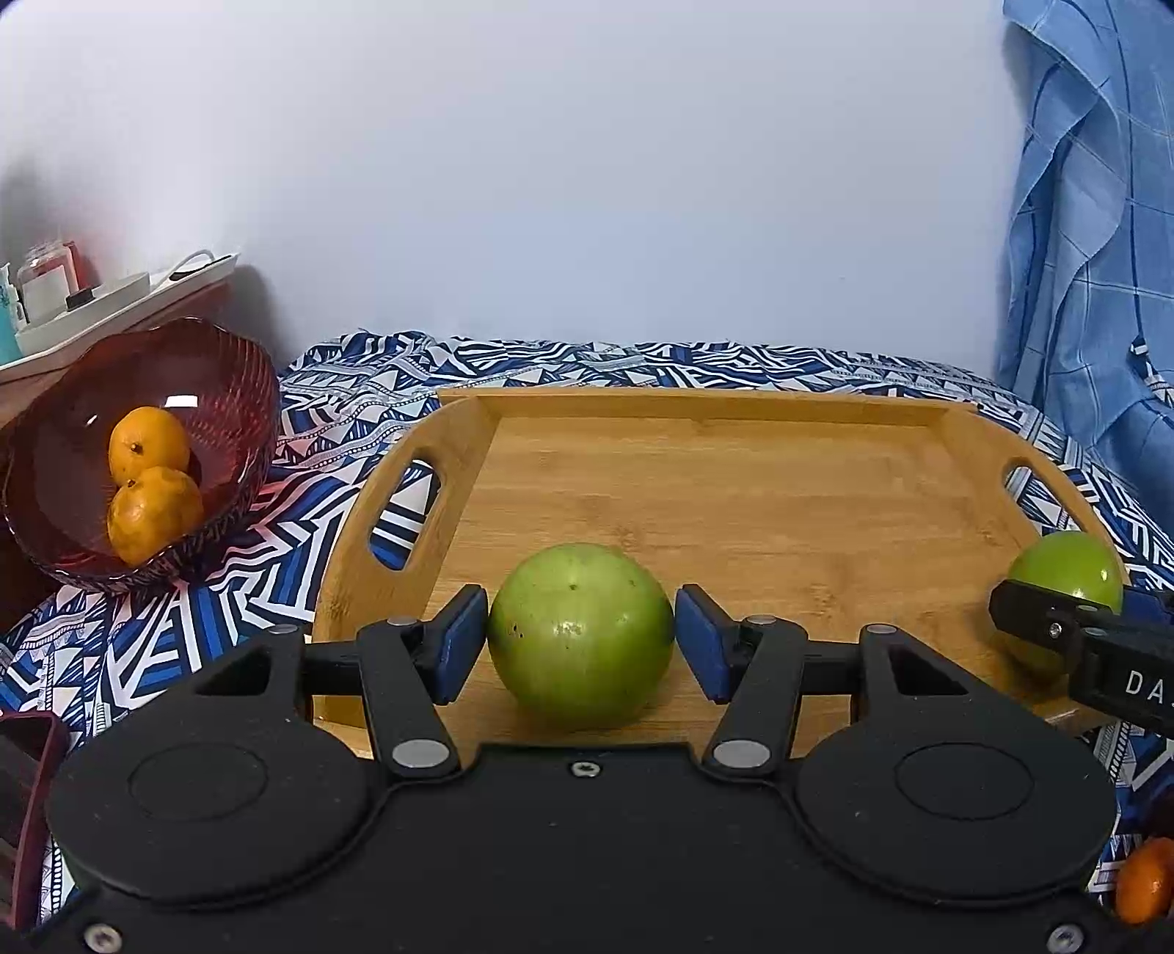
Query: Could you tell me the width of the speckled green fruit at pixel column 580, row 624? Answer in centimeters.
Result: ~5.0 cm
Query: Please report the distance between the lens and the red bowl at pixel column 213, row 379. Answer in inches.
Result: ~12.7 in
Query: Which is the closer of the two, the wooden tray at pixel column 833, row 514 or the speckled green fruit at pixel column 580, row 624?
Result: the speckled green fruit
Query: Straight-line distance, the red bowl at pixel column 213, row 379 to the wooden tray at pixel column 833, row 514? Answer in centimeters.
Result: ~40.6 cm
